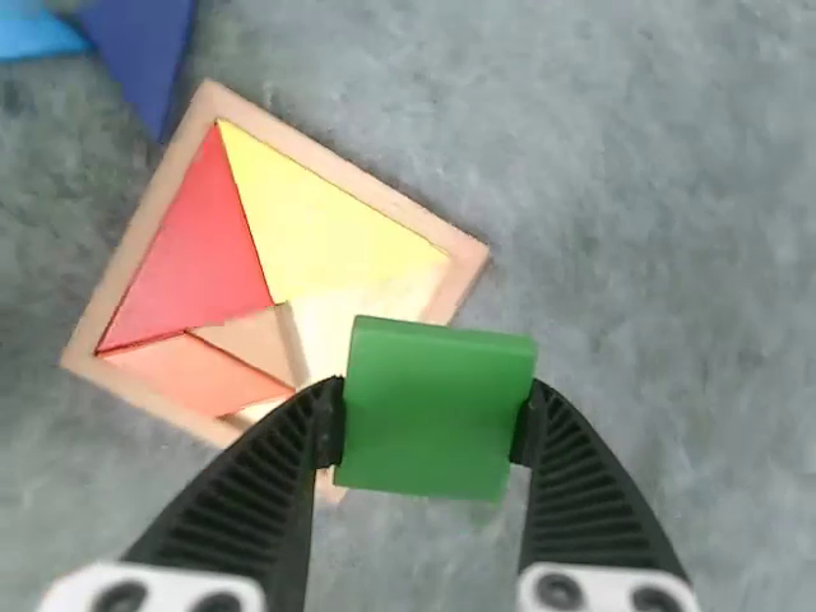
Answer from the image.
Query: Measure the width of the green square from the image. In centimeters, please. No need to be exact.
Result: 4
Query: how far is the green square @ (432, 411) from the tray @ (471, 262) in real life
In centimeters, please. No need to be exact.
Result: 11
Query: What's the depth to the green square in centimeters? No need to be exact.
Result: 13
